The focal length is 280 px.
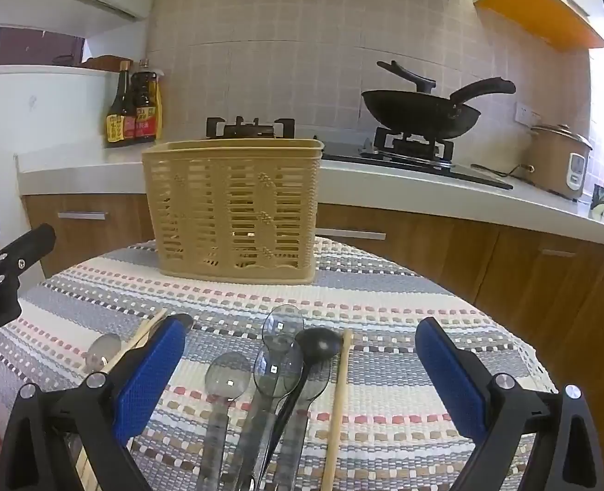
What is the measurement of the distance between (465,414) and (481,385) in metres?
0.010

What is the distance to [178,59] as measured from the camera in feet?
2.536

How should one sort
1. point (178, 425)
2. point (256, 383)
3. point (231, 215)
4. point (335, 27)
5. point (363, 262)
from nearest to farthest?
point (178, 425) < point (256, 383) < point (231, 215) < point (363, 262) < point (335, 27)

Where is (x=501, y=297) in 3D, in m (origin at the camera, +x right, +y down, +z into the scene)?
(0.411, 0.107, 0.475)

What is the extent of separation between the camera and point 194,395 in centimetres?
16.3

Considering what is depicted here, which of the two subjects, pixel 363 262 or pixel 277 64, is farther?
pixel 277 64

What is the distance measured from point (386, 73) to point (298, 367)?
960mm

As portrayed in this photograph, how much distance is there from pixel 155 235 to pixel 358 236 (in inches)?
10.74

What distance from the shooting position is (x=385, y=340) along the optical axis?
8.72 inches

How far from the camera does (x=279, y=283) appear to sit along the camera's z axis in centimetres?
28.2

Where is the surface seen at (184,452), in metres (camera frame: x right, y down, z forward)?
(-0.069, 0.120, 0.122)

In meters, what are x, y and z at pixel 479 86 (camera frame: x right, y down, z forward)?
(0.328, -0.294, 0.388)

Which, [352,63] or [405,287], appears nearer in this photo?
[405,287]

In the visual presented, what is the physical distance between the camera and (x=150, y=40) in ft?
2.391

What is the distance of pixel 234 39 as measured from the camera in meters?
0.758

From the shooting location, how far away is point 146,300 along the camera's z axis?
0.825 feet

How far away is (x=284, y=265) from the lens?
27.2cm

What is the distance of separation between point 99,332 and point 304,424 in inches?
7.67

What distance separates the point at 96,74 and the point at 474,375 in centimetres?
95.5

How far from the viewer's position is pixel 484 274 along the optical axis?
45.3 cm

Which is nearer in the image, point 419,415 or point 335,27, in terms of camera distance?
point 419,415

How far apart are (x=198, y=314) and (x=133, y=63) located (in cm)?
99.1

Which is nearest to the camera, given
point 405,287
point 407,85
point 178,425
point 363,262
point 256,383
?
point 178,425
